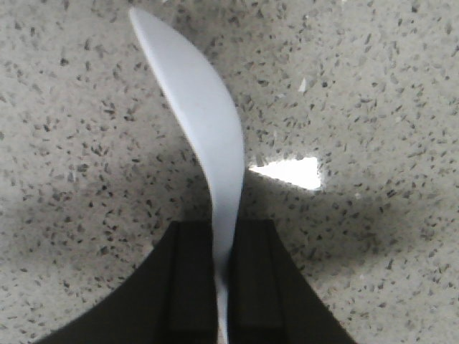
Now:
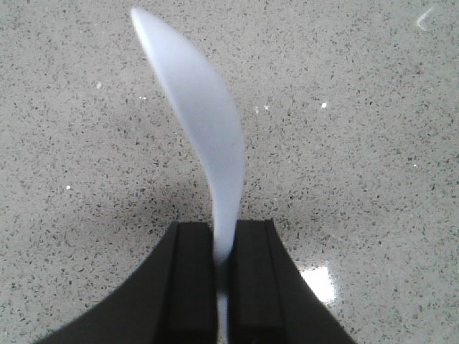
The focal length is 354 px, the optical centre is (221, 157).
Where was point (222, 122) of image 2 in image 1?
moved
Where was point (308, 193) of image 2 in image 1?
[424, 184]
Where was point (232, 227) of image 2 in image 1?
moved
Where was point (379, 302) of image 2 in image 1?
out of view
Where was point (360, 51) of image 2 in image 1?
out of view
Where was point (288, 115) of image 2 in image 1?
[411, 9]
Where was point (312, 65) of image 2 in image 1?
out of view
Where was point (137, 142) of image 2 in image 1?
[64, 60]
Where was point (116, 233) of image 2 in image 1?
[35, 250]
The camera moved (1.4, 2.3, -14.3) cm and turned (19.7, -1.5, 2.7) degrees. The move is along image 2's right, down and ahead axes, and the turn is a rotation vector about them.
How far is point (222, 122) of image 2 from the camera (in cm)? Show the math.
Match in image 1: it moved, so can't triangulate
Depth by eye ≈ 9.7 cm
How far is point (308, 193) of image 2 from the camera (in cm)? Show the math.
Match in image 1: (424, 184)
Lens distortion: small
With the camera's turn undone = (424, 184) rotated by (-19.7, 1.5, -2.7) degrees = (459, 305)
Parallax in x = 459 - 308 = 151 px
Pixels from centre = 459 - 221 = 238 px
Depth = (focal length · move right - pixels from centre · move ahead) / parallax = (354 · 1.4 - 238 · (-14.3)) / 151 = (495.6 - (-3403.4)) / 151 = 3899 / 151 = 25.8 cm
